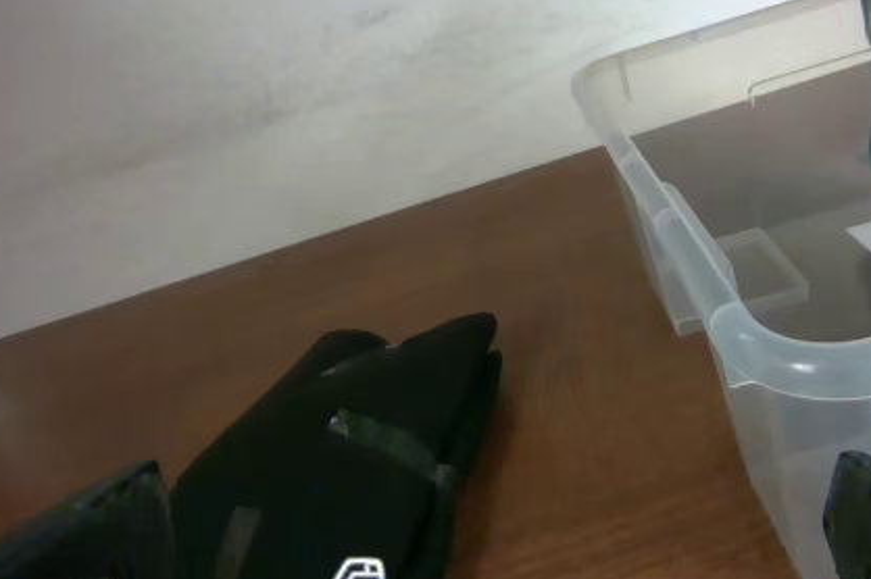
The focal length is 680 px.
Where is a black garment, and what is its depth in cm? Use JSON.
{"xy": [315, 498], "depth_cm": 27.0}
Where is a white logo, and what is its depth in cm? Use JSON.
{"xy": [361, 577], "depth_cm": 24.8}
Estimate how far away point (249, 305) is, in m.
0.553
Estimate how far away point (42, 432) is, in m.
0.478
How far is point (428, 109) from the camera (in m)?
0.593
